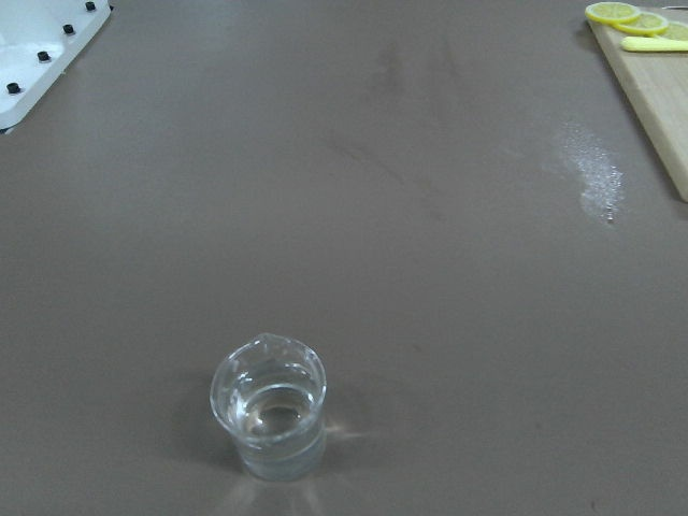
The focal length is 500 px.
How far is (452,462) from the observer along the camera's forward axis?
0.836 feet

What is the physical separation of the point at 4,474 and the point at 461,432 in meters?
0.236

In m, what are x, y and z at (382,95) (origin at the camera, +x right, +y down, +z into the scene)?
(0.036, -0.157, 0.485)

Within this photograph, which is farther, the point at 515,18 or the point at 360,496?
the point at 515,18

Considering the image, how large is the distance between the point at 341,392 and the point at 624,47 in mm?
470

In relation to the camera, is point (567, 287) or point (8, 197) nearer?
point (567, 287)

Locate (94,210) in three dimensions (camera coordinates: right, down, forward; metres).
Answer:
(-0.191, -0.035, 0.378)

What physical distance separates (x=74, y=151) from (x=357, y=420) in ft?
1.106

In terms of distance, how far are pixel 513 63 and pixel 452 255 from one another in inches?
11.34

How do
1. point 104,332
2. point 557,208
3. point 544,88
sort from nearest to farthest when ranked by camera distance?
point 104,332, point 557,208, point 544,88

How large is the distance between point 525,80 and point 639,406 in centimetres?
34.9

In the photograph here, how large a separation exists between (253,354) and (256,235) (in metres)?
0.139

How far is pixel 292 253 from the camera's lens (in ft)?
1.146

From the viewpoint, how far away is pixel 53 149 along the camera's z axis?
0.427 metres

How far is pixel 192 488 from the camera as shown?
246 millimetres

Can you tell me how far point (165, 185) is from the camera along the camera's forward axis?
0.397m

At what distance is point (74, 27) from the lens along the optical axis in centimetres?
55.0

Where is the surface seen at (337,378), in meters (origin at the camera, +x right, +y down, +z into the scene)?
(-0.005, 0.070, 0.286)

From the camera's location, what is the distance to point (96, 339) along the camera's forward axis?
0.303 meters

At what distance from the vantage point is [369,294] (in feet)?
1.070

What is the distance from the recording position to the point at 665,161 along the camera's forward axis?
40.8 centimetres

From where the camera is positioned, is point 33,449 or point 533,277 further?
point 533,277

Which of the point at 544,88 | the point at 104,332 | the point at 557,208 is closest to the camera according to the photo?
the point at 104,332
